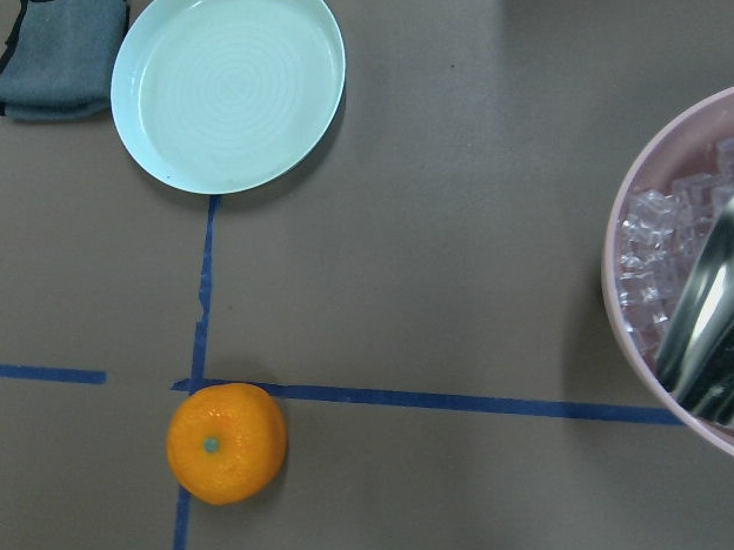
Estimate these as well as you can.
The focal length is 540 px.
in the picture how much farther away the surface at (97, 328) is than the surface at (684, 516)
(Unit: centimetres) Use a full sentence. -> Depth-wise, the surface at (97, 328) exceeds the surface at (684, 516) by 8.0 centimeters.
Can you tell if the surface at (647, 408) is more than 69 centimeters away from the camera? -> nope
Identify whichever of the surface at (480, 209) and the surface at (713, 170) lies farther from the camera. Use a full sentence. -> Of the two, the surface at (480, 209) and the surface at (713, 170), the farther is the surface at (480, 209).
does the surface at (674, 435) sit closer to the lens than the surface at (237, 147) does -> yep
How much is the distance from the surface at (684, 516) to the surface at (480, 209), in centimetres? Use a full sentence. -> The Euclidean distance from the surface at (684, 516) to the surface at (480, 209) measures 23.0 centimeters.
